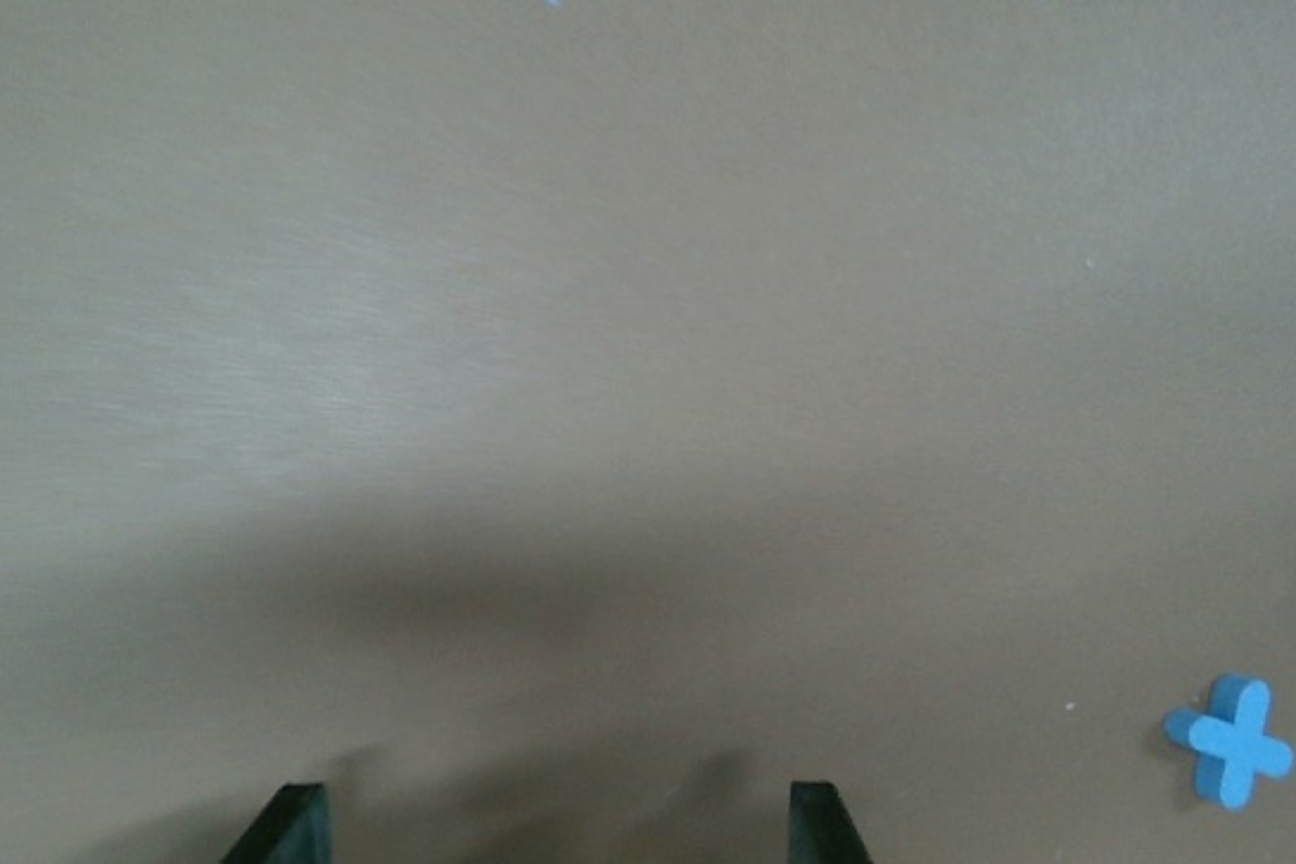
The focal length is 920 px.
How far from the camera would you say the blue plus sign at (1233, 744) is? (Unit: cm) 21.5 cm
